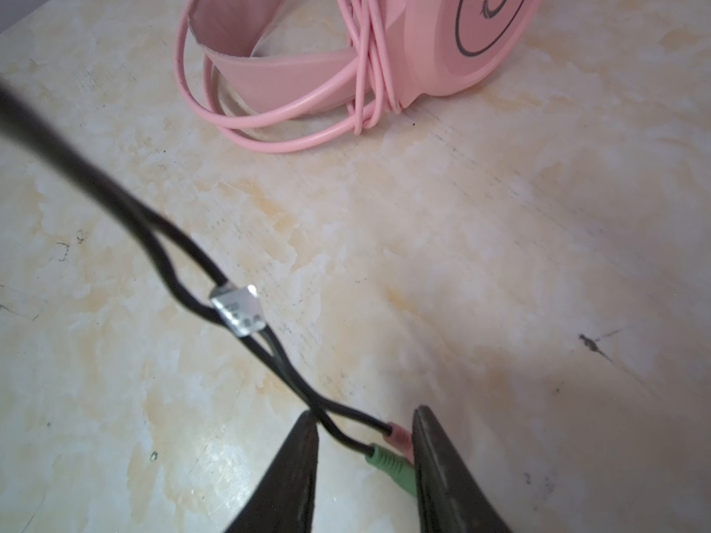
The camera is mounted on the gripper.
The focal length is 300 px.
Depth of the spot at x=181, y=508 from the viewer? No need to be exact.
14cm

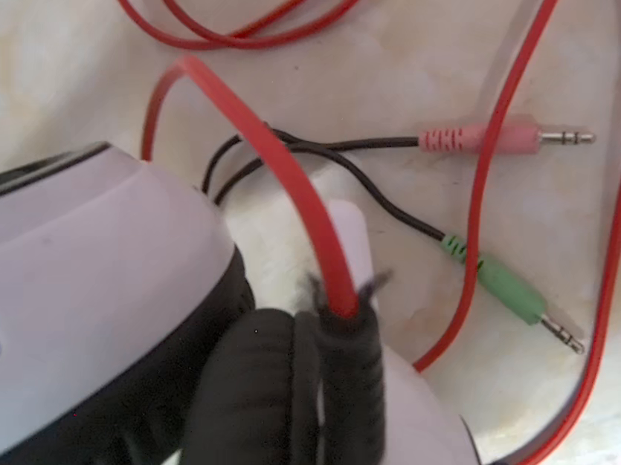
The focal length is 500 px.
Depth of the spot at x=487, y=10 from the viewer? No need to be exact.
14cm

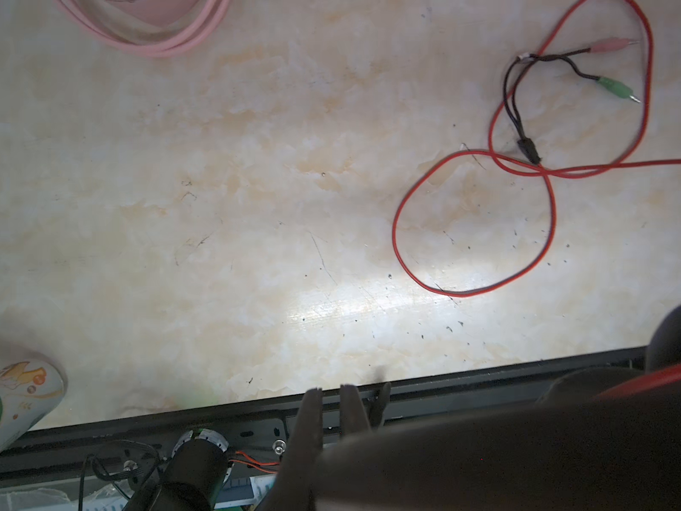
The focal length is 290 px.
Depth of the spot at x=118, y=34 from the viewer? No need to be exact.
26cm

